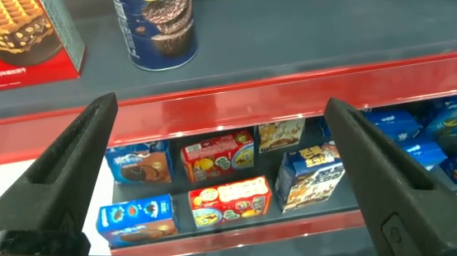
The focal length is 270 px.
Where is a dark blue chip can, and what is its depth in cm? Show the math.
Pixel: (155, 18)
Edge pixels: (118, 22), (192, 9)
Size in pixels = √((192 − 118)² + (22 − 9)²) = 75 px
True size ≈ 5.8 cm
Distance from the camera = focal length × true size / size in pixels = 270 × 5.8 / 75 = 20.9 cm
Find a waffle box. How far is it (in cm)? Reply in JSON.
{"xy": [2, 30], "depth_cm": 19.6}
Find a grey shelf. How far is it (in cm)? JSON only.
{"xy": [308, 30], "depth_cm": 25.2}
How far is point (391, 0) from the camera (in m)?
0.278
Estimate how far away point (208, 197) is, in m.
0.467
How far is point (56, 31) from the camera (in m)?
0.204
